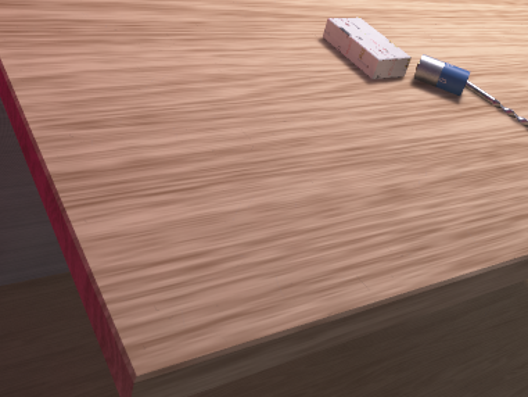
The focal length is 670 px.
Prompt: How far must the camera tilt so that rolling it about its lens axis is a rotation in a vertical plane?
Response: About 37°.

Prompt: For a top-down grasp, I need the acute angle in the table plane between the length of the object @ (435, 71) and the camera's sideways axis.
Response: About 22°.

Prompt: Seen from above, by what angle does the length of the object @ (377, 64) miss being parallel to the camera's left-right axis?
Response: About 59°.

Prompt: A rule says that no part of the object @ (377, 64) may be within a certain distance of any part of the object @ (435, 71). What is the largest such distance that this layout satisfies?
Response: About 0.3 in.

